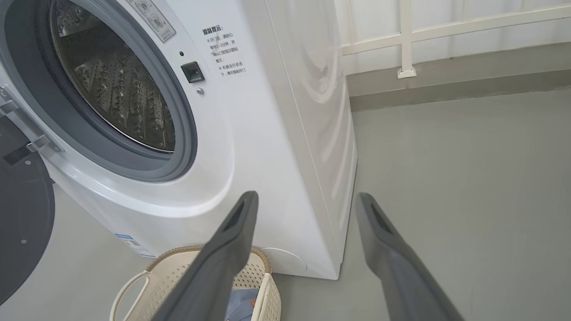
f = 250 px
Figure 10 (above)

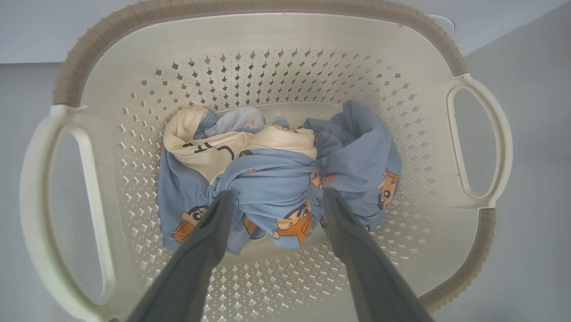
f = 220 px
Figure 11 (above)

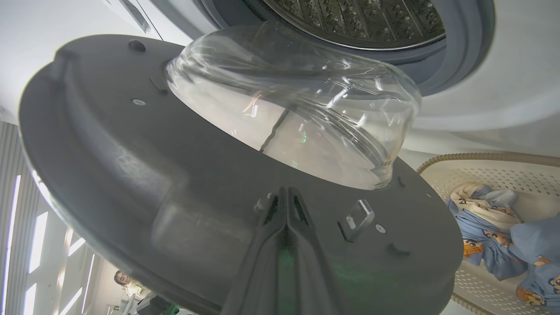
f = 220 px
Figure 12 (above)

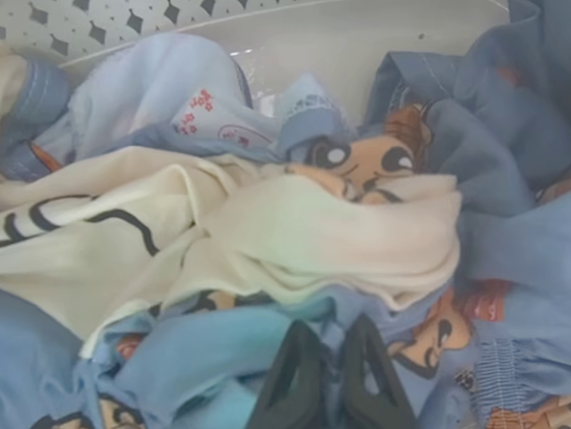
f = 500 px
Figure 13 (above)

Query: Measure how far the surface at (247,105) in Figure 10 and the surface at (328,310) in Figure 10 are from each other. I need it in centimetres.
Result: The distance is about 40.9 cm.
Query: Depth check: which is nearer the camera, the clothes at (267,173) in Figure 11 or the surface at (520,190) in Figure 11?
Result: Closer: the clothes at (267,173) in Figure 11
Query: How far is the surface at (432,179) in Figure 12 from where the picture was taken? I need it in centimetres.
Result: That's 44.2 cm.
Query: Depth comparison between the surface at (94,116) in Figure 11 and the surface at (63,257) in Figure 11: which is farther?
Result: The surface at (94,116) in Figure 11, it's more distant.
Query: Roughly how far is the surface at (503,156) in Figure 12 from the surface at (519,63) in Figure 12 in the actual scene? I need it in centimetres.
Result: It's about 24.3 cm.
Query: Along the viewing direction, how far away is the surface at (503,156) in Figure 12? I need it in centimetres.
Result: I'd estimate 31.0 cm.
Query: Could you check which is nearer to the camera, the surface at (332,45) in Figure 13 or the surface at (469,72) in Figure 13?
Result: It's the surface at (469,72) in Figure 13.
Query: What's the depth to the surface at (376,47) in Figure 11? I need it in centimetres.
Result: Somewhere near 19.2 cm.
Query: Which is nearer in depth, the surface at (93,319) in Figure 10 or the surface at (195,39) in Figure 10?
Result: It's the surface at (195,39) in Figure 10.
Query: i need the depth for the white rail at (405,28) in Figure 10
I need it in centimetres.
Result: Approximately 84.8 cm.
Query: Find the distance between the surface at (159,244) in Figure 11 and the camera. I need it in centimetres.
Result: It's roughly 18.0 cm from the lens.
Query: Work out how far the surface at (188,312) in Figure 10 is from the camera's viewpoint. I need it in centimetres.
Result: About 5.7 cm from the camera.
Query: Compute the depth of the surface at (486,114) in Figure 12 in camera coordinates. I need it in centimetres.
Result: I'd say 23.9 cm.
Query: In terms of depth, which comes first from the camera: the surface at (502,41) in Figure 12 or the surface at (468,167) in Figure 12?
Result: The surface at (502,41) in Figure 12 is nearer the lens.
